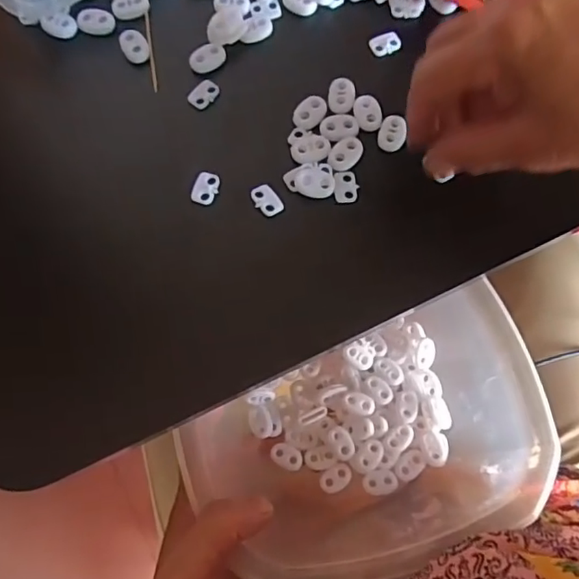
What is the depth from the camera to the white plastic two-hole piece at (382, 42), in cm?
33.1
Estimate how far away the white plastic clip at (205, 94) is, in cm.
31.9
